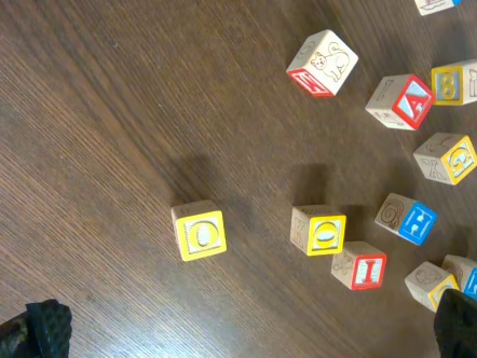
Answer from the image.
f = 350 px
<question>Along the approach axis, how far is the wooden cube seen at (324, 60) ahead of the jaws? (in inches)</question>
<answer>6.8</answer>
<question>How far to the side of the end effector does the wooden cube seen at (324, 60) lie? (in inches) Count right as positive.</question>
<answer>2.1</answer>
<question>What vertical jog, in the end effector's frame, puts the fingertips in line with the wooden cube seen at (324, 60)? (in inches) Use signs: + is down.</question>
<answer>-2.0</answer>
